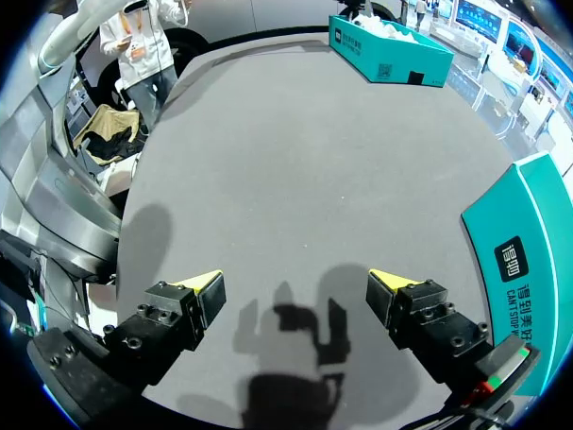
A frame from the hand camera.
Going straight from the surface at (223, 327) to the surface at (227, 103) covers 46.9 centimeters.
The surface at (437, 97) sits 37.8 centimeters from the camera.
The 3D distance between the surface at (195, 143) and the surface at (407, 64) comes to 57.3 centimeters.
